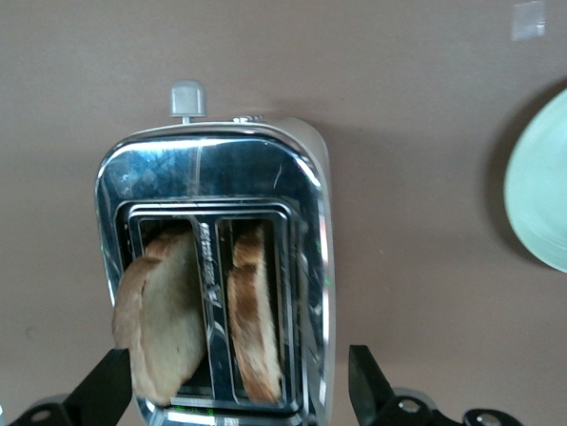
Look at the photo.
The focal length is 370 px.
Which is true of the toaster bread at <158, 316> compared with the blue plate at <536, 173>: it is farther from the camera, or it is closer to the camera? closer
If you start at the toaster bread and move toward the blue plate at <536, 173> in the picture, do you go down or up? up
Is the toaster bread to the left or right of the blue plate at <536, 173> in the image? left
